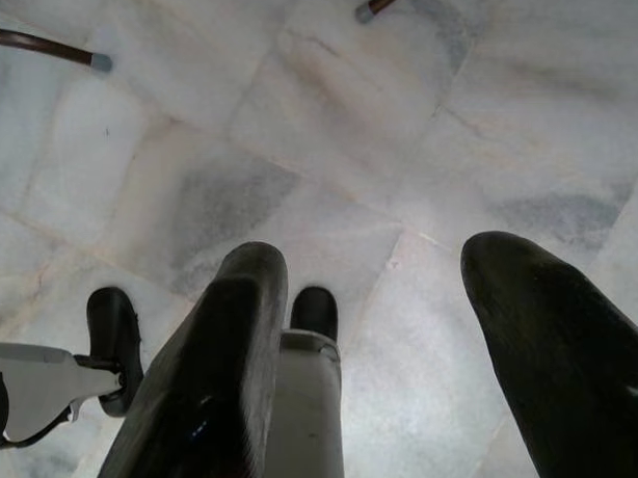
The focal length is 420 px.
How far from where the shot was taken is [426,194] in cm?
65.7

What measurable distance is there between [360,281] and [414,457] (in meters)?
0.283

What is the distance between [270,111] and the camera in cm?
66.9

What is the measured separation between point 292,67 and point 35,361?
0.530 meters

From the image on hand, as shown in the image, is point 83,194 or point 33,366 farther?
point 83,194

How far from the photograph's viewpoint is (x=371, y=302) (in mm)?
655

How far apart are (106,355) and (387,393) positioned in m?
0.423

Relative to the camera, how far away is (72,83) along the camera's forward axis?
0.678 metres

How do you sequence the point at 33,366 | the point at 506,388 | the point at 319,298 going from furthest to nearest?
the point at 319,298, the point at 33,366, the point at 506,388

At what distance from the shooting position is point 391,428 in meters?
0.648

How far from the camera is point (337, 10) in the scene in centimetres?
67.0

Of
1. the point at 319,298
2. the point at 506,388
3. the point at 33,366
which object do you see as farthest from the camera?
the point at 319,298

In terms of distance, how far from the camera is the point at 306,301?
64.6 cm

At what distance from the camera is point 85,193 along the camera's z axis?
67.0cm

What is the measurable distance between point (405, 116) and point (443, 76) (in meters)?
0.088

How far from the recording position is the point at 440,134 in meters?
0.659

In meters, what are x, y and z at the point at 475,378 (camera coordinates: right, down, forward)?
(0.241, 0.216, 0.647)

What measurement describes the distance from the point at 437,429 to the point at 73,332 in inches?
23.33

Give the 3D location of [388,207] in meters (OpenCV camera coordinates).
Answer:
(0.109, -0.050, 0.659)

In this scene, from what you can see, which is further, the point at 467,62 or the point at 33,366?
the point at 467,62

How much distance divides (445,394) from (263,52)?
24.13 inches

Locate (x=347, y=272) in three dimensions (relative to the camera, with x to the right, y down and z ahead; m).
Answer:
(0.045, 0.053, 0.657)

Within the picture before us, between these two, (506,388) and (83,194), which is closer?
(506,388)
